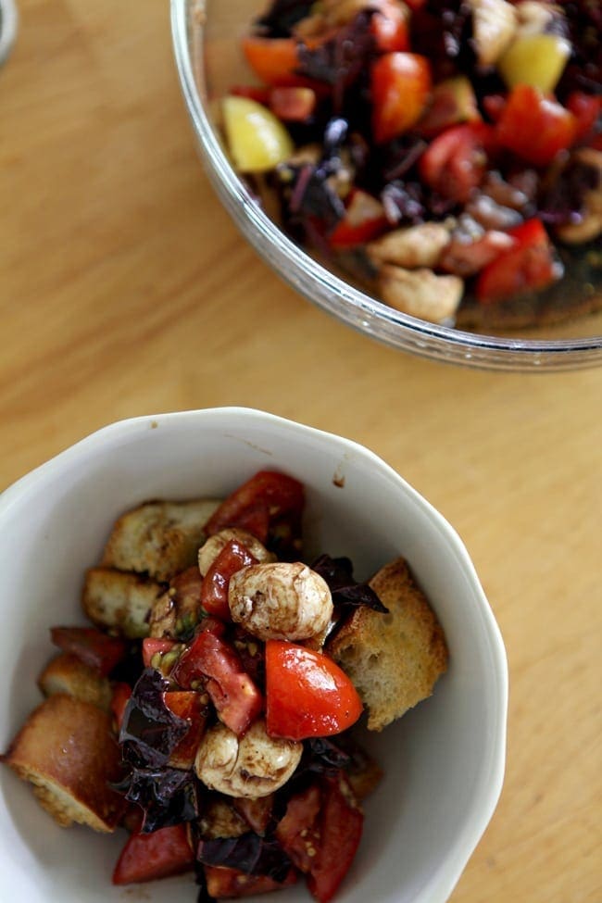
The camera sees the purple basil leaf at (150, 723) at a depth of 0.303m.
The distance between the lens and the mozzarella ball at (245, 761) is 0.301m.
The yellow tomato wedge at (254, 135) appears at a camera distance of 0.405m.
